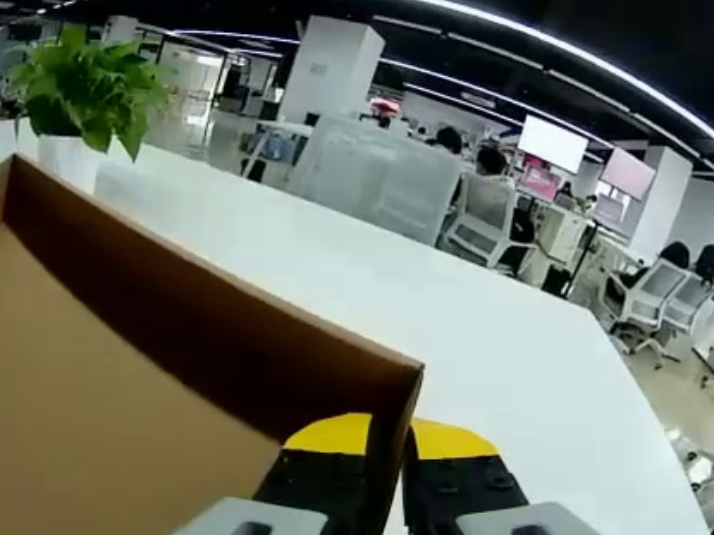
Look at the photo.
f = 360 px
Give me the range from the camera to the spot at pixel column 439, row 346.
approximately 0.49 m

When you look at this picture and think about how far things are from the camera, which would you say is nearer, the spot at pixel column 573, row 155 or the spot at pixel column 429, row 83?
the spot at pixel column 573, row 155

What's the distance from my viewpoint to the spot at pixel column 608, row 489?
approximately 0.28 m

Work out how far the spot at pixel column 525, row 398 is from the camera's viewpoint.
approximately 0.42 m

